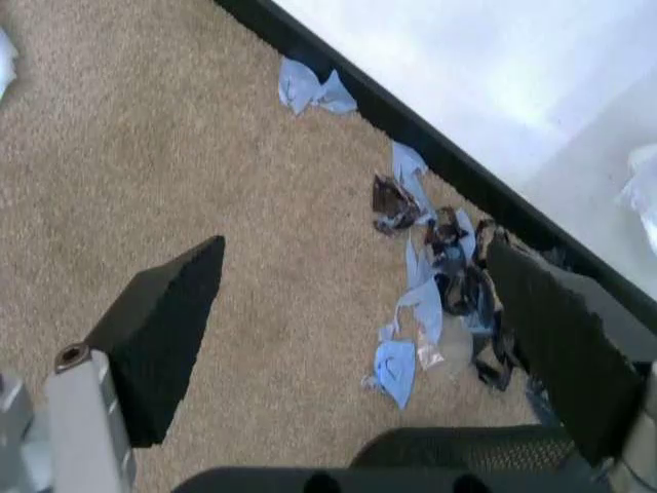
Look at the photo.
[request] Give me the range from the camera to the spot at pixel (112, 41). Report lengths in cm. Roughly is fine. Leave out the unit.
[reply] 39
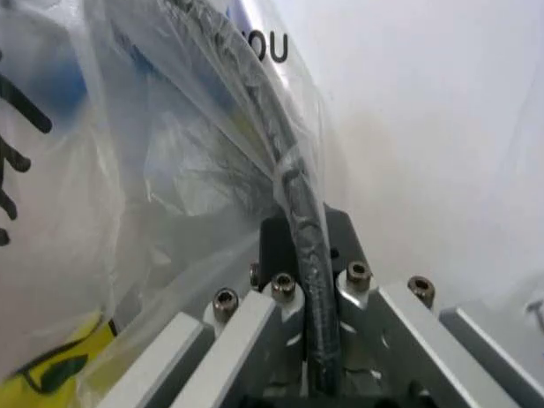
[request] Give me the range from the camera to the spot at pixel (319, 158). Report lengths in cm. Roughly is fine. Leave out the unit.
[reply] 39
